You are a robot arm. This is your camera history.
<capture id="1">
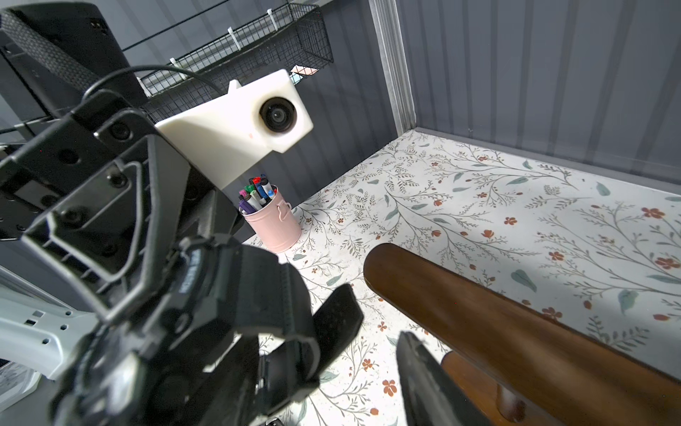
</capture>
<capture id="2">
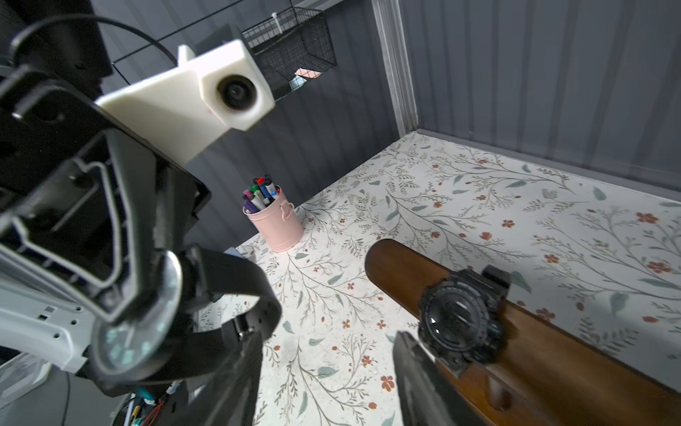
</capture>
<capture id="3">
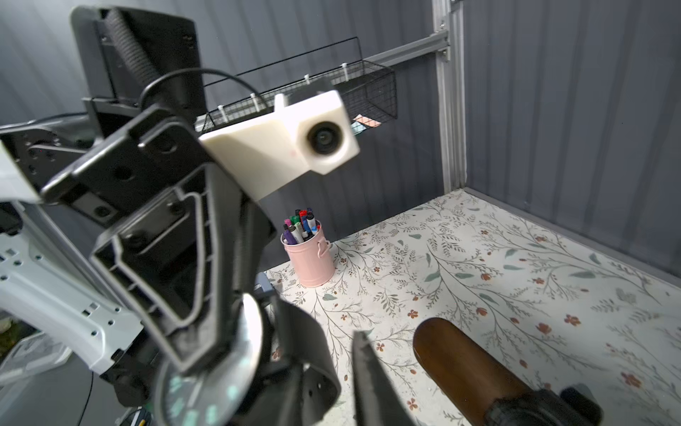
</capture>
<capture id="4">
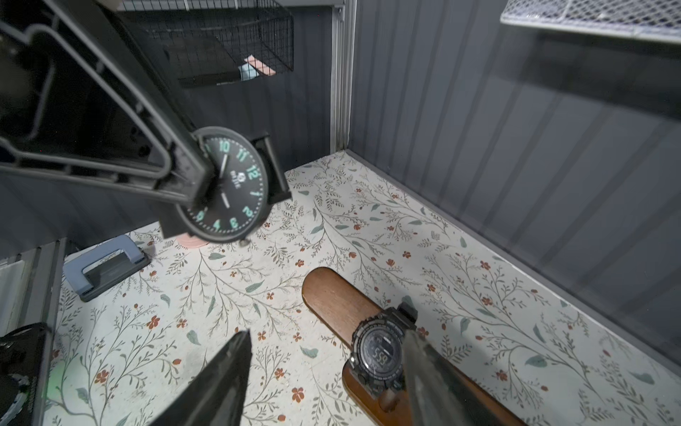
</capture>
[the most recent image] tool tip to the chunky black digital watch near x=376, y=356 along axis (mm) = 67
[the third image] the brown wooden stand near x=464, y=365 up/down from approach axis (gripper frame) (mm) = 104 down
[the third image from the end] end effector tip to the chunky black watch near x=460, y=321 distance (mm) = 116
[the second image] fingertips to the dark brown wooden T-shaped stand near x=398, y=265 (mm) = 146
